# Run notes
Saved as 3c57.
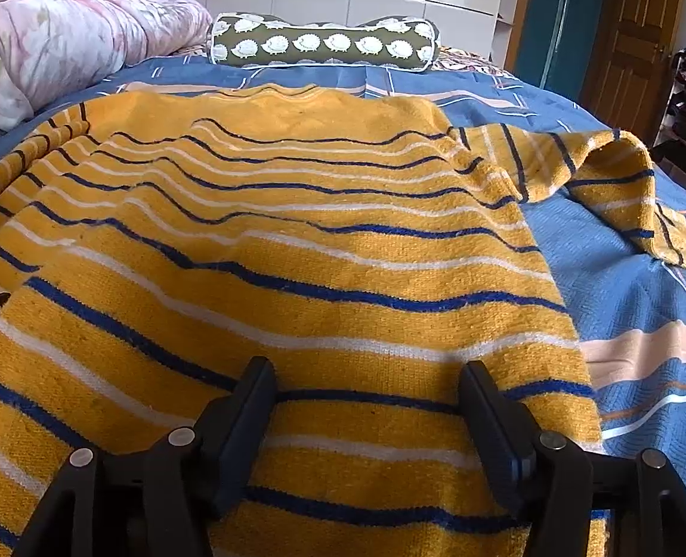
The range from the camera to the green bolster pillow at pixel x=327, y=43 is 20.7 inches.
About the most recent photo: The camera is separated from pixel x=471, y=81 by 21.0 inches.
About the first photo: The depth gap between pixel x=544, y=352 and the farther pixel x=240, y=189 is 3.2 inches.
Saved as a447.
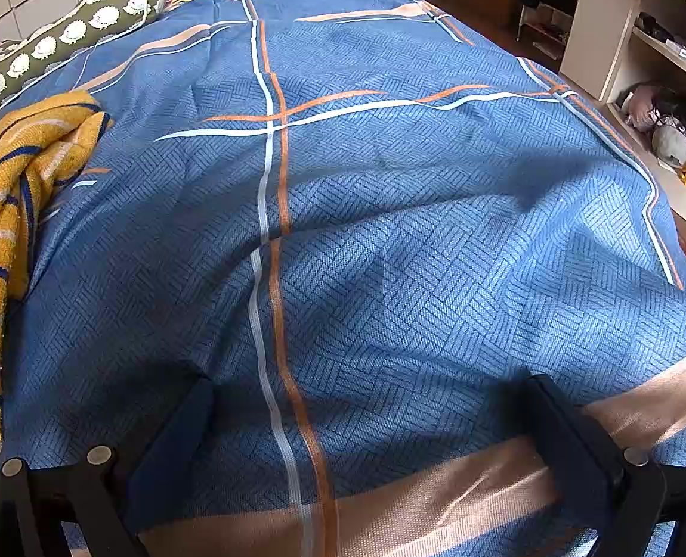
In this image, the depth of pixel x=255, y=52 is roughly 9.0 inches.
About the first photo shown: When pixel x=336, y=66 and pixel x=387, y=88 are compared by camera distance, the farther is pixel x=336, y=66.
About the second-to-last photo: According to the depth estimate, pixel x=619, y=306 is 5.7 inches from the camera.
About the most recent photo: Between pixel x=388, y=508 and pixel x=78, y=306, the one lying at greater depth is pixel x=78, y=306.
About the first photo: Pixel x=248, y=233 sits 6.1 inches from the camera.
